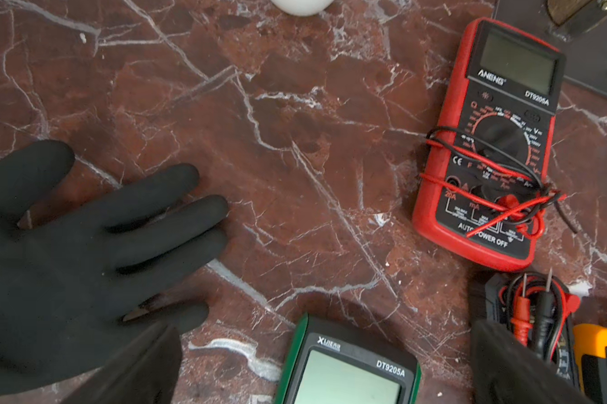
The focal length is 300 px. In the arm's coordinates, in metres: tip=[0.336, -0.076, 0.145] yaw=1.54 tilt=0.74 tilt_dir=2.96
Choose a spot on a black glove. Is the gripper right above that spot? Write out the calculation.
Black glove: pixel (47, 271)
Spot straight below the gripper: (300, 288)
Gap right in the picture: about -0.153 m
Gap up in the picture: about 0.015 m
Picture right, in the arm's axes = (cos(yaw), sin(yaw)) = (cos(1.54), sin(1.54)) = (0.031, 1.000)
Picture up, in the arm's axes = (-sin(yaw), cos(yaw)) = (-1.000, 0.031)
Move = gap right * picture right + gap up * picture up = -0.153 * (0.031, 1.000) + 0.015 * (-1.000, 0.031) = (-0.020, -0.153) m
New position = tip + move = (0.336, -0.076) + (-0.020, -0.153) = (0.316, -0.229) m
Length of the move = sqrt((-0.020)^2 + (-0.153)^2) = 0.154 m
Lined up (within 0.02 m)? 0.154 >= 0.02, so no
